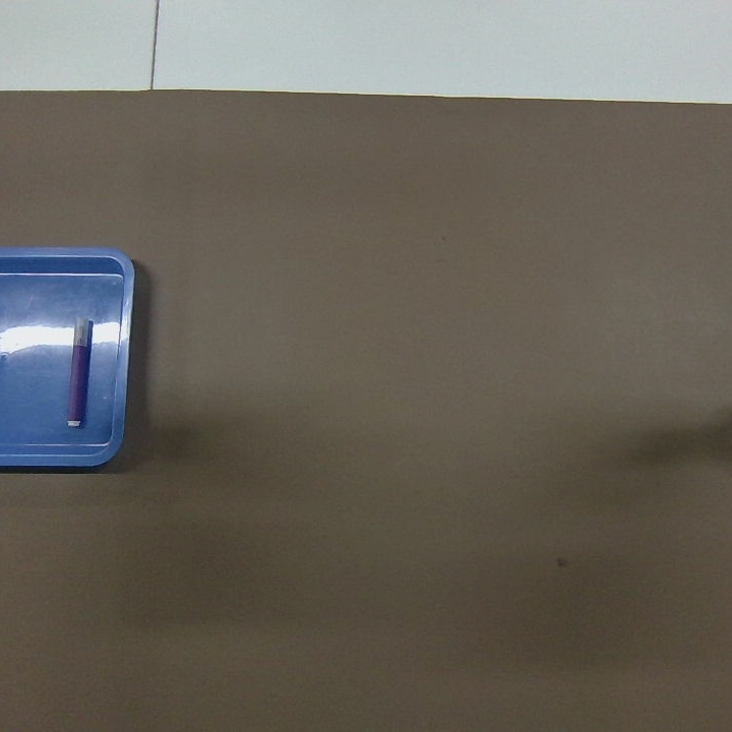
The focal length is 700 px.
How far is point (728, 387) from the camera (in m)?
0.89
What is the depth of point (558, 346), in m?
0.89
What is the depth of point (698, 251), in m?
0.91
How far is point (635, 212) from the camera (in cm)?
92.5
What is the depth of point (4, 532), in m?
0.84
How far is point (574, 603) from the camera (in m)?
0.85
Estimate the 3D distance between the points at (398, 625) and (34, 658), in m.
0.43
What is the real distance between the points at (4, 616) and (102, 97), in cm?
66.6
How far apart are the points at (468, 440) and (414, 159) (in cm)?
38.0
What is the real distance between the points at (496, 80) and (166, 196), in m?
0.46
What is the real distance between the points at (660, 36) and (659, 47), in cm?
1.9
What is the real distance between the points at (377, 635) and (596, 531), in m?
0.29
